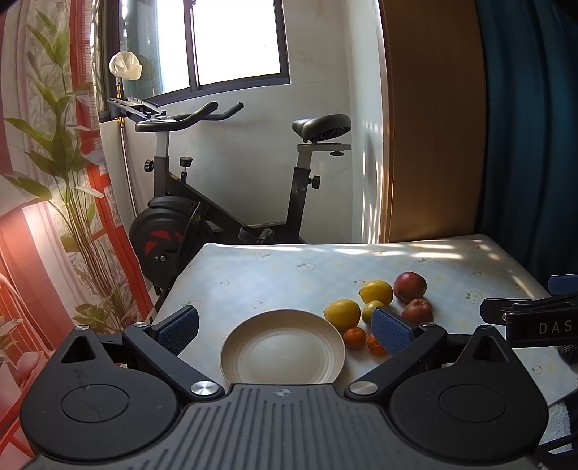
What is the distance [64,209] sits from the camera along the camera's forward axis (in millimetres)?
558

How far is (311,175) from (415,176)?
0.687 m

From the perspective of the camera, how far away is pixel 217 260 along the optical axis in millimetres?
724

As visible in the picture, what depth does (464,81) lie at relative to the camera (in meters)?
0.509

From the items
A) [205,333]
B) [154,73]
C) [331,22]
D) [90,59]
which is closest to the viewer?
[205,333]

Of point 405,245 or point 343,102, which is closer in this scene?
point 405,245

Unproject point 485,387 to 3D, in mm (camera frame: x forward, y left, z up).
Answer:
(50, -54, -38)

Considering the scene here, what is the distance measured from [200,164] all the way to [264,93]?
483mm

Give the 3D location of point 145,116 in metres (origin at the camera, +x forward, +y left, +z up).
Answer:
(0.845, 0.532, 0.488)

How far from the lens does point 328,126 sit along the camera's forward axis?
81.5cm

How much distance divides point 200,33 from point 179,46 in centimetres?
13.3

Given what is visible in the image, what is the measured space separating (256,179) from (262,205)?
0.466ft

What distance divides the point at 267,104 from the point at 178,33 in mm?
702

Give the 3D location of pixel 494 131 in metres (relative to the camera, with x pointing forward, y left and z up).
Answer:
(0.555, -0.613, 0.332)

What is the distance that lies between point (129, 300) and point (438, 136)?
3.670 ft

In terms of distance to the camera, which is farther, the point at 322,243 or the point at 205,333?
the point at 322,243

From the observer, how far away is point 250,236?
0.920 m

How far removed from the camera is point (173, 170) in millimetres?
1237

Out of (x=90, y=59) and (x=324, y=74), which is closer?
(x=90, y=59)

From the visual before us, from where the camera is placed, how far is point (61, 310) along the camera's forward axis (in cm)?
52.7

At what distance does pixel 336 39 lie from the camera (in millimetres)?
957

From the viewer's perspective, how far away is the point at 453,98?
0.540 metres

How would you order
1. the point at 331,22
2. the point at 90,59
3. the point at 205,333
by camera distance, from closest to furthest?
1. the point at 205,333
2. the point at 90,59
3. the point at 331,22
